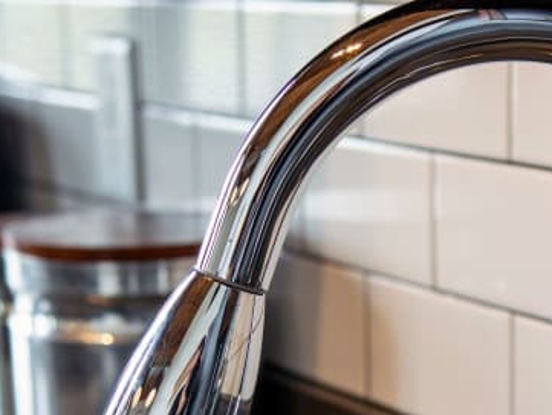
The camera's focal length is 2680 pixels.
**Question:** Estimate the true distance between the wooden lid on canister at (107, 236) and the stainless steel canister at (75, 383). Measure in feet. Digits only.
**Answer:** 0.3

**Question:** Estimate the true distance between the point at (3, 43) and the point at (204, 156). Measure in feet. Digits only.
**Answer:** 1.1

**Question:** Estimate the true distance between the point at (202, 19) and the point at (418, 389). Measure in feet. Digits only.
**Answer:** 0.9

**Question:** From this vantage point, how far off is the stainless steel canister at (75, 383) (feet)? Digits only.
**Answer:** 4.5

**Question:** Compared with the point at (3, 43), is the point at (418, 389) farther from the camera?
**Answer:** No

